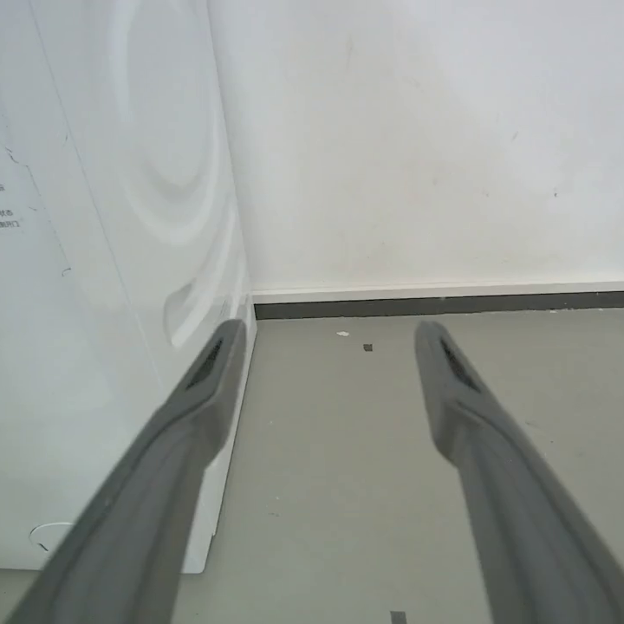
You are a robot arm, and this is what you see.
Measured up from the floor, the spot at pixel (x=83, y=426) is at 0.287 meters.
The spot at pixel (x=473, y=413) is 0.481 meters above the floor.
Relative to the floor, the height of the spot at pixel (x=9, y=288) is 0.414 meters.
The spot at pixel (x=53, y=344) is 0.370 meters above the floor.
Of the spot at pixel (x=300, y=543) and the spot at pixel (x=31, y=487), the spot at pixel (x=300, y=543) is lower.
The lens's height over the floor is 0.547 meters.
